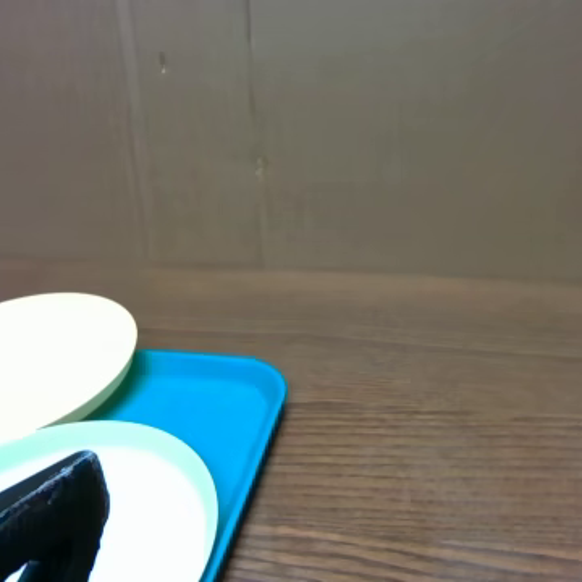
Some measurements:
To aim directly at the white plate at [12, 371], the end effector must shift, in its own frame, down.
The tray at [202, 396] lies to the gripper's left.
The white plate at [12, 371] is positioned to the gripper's left.
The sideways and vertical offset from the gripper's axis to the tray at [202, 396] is 11.9 cm left and 17.4 cm down.
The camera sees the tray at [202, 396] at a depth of 40.7 cm.
